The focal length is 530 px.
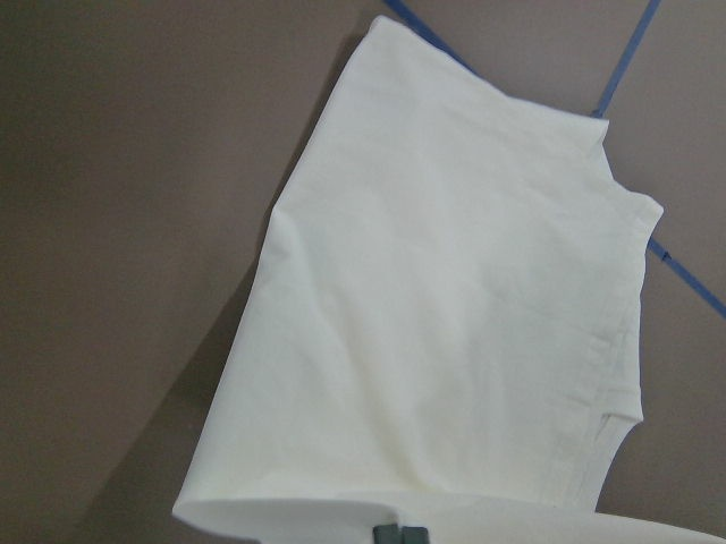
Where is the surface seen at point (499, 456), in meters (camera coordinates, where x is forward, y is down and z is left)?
(0.375, 0.129, -0.097)

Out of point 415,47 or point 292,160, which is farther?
point 415,47

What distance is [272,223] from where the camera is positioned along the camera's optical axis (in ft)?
1.024

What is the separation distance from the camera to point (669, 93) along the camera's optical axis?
48.3cm

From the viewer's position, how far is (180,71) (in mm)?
299

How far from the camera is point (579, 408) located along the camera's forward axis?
0.410m

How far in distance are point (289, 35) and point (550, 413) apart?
1.057 feet

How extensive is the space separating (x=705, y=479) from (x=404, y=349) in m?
0.327

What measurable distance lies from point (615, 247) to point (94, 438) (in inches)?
15.55

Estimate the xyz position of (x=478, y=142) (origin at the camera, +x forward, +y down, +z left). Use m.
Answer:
(0.378, -0.095, -0.082)

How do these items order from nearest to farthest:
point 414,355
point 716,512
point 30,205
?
point 30,205 → point 414,355 → point 716,512

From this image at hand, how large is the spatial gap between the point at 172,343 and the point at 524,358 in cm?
24.8

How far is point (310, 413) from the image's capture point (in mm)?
305

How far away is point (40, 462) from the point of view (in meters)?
0.267

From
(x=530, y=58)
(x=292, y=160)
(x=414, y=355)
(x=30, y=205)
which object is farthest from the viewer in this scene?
(x=530, y=58)

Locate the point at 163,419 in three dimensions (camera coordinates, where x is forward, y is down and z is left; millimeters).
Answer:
(287, 79, 109)

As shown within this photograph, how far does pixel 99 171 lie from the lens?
28.0cm

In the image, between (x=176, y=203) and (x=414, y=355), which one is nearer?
(x=176, y=203)

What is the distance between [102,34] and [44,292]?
142mm

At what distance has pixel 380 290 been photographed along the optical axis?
0.337m

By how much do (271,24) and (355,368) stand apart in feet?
0.710

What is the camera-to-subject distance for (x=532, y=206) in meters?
0.400

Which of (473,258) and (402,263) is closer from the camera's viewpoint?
(402,263)
